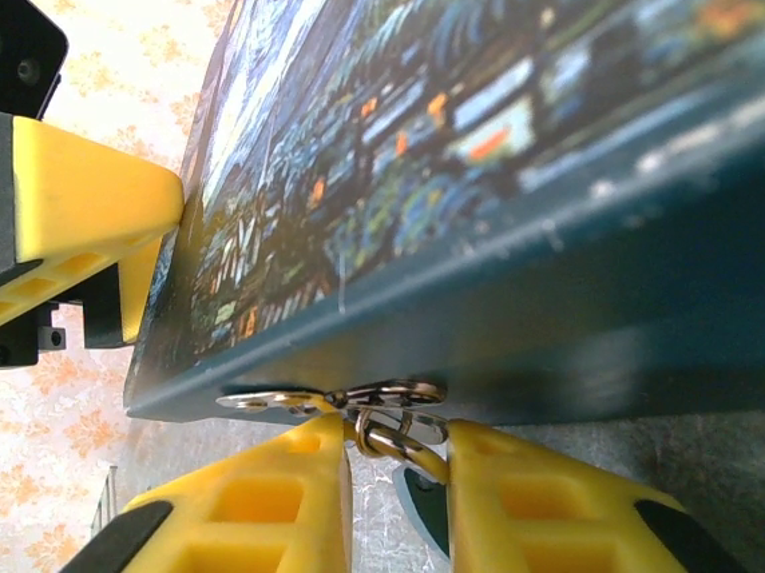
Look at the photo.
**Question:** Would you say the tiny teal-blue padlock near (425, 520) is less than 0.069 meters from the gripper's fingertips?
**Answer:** yes

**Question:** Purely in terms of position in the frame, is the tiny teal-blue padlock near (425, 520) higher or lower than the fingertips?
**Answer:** lower

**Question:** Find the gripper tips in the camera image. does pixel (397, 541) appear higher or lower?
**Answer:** lower

